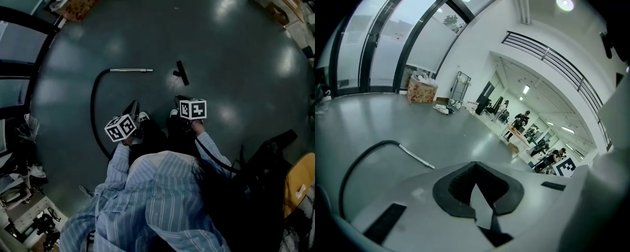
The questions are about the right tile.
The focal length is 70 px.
### Which sits in front relative to the camera, the cardboard box at pixel (421, 90) or the spot at (460, 91)?
[A] the cardboard box at pixel (421, 90)
[B] the spot at (460, 91)
[A]

### Where along the depth axis is the wand at pixel (415, 156), counting from the camera?
[A] 15 cm
[B] 69 cm
[C] 32 cm
[B]

### Distance between the spot at (444, 60) and the metal cart at pixel (459, 89) please
[A] 49 cm
[B] 98 cm
[B]

### Guess how far the spot at (453, 63) is from the lens.
[A] 111 cm
[B] 76 cm
[C] 163 cm
[D] 51 cm
[C]

### Which one is deeper in the image, the spot at (444, 60) or the metal cart at pixel (459, 89)?
[A] the spot at (444, 60)
[B] the metal cart at pixel (459, 89)
[B]

### Estimate depth: the spot at (497, 73).
[A] 367 cm
[B] 702 cm
[C] 191 cm
[D] 1345 cm
[A]

